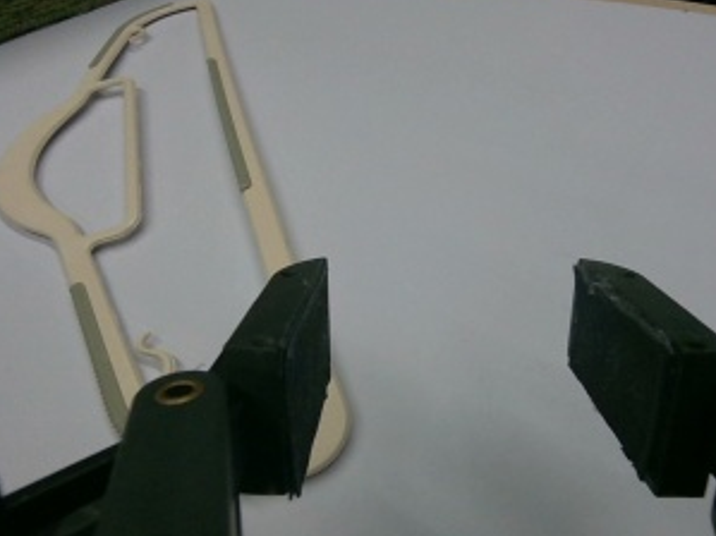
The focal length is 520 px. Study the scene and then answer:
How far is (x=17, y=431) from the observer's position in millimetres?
183

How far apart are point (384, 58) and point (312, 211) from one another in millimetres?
159

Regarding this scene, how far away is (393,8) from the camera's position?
1.348 feet

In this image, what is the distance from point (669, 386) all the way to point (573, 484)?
0.306 ft

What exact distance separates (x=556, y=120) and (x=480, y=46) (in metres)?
0.10

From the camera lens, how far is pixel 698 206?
21.5cm

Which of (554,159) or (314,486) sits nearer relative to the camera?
(314,486)

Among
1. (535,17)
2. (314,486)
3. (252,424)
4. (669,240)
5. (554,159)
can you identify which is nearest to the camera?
(252,424)

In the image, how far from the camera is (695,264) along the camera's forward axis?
7.60 inches

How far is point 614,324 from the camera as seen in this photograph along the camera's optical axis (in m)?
0.08

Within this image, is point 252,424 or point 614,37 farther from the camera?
point 614,37

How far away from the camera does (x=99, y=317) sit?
21.2cm

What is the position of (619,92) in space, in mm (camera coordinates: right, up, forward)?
(151, 102, 286)

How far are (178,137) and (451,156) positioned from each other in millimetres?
155

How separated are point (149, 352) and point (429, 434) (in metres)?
0.11

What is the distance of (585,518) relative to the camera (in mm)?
139

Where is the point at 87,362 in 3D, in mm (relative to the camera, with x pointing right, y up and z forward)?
(-98, -35, 199)

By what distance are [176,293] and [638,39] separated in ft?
1.07

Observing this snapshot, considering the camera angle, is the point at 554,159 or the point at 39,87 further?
the point at 39,87

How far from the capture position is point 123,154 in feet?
0.97

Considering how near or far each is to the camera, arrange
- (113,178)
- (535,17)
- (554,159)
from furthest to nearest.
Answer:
(535,17), (113,178), (554,159)

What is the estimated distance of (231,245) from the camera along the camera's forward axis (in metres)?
0.23

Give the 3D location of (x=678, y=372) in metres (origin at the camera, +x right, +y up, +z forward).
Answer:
(0.044, -0.014, 0.067)
